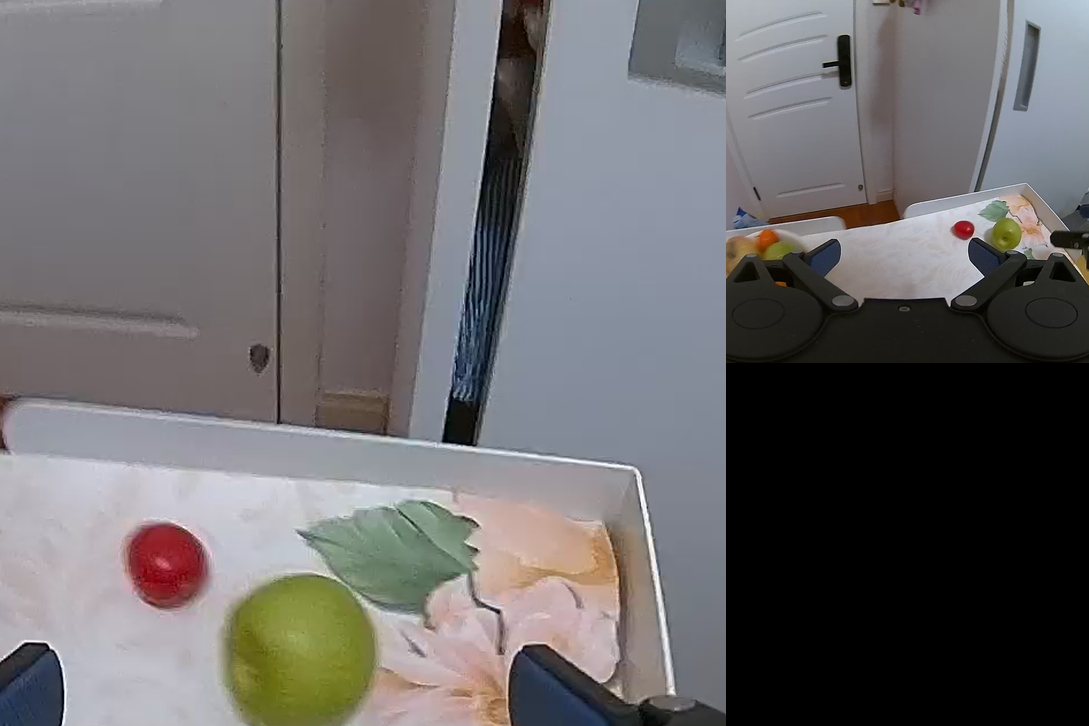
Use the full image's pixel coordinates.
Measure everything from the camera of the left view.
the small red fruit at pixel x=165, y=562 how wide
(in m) 0.030
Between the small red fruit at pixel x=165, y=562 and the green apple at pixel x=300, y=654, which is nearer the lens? green apple
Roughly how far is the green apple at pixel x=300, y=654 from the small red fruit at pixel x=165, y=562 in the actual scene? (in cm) 7.2
